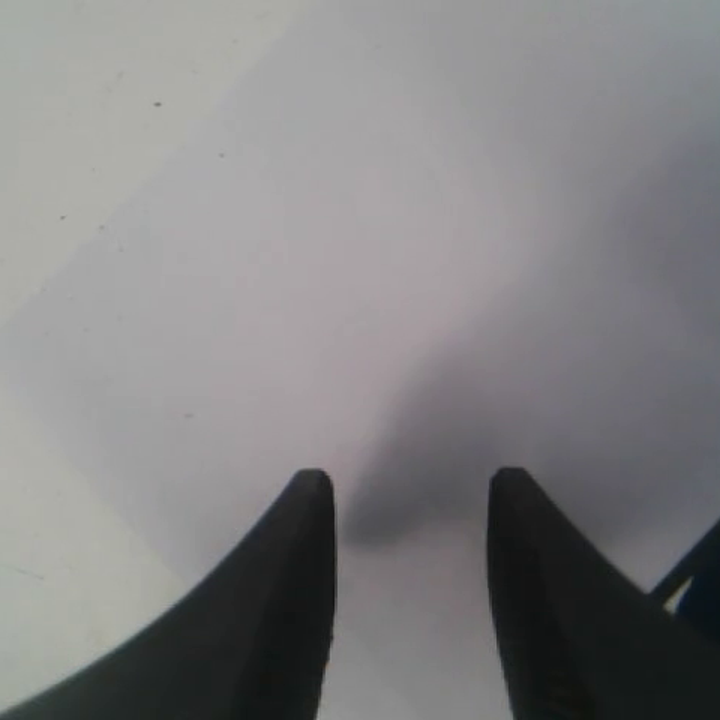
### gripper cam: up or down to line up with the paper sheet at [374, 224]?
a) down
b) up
b)

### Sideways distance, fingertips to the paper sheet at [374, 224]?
0.7 centimetres left

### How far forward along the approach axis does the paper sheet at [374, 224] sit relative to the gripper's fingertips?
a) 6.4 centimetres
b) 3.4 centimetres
b)

